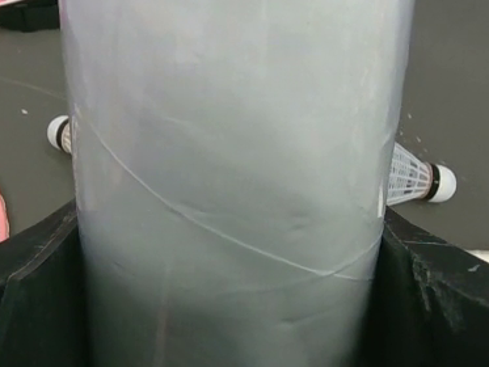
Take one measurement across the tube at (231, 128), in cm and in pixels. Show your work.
Actual span: about 5.3 cm
Endpoints: (80, 128), (395, 128)
Apparent span = 395 - 80 = 315 px
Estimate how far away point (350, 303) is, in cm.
9.3
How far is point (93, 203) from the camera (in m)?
0.089
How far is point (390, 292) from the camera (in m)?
0.098
